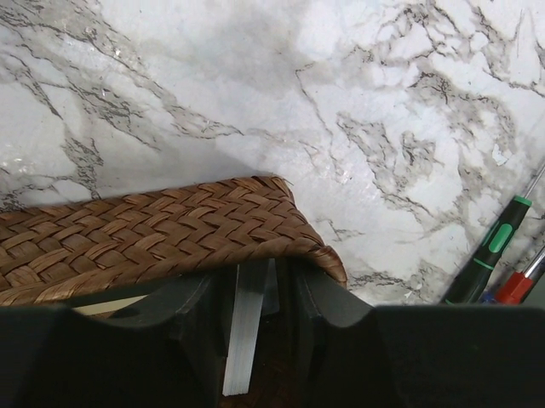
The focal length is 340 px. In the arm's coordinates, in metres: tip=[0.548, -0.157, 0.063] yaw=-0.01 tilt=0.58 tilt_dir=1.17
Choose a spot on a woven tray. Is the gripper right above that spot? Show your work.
Woven tray: at (66, 251)
Where the gripper would land: (260, 250)
Error right in the image ≈ -0.077 m
Error up in the image ≈ 0.008 m
Image right, in the arm's axes = (cos(yaw), sin(yaw)) = (cos(-0.01), sin(-0.01)) = (1.000, -0.010)
Image up, in the arm's axes = (-sin(yaw), cos(yaw)) = (0.010, 1.000)
Move = error right × image right + error up × image up = -0.077 × (1.000, -0.010) + 0.008 × (0.010, 1.000) = (-0.077, 0.009) m
Target = tip + move = (0.548, -0.157) + (-0.077, 0.009) = (0.471, -0.148) m
Distance to move = √((-0.077)² + 0.009²) = 0.078 m
Lined up (within 0.02 m)? 0.078 ≥ 0.02, so no
